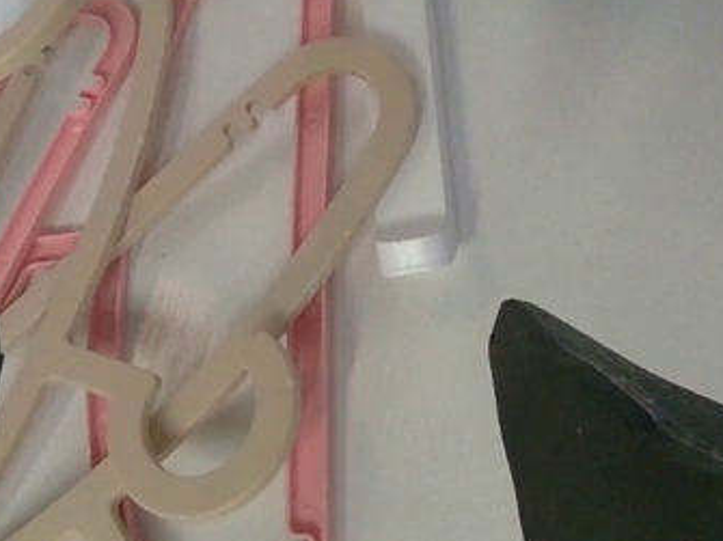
Along the viewing direction, how far away is the spot at pixel column 182, row 93, in cm? Answer: 44.8
Does the spot at pixel column 406, row 509 or the spot at pixel column 87, row 328 sit farther from the camera? Answer: spot at pixel column 87, row 328
For this photo, is the spot at pixel column 700, row 373 or the spot at pixel column 33, row 298 closer to the camera? Answer: spot at pixel column 700, row 373
what depth is the spot at pixel column 320, row 322 at
I need it in cm. Answer: 36.8
Straight-line distance, the spot at pixel column 385, row 171 to the spot at pixel column 406, row 509, in cm? Answer: 13.0
Calculate the distance from the spot at pixel column 700, row 373 to the spot at pixel column 182, row 93. I need it in cm. Answer: 26.2
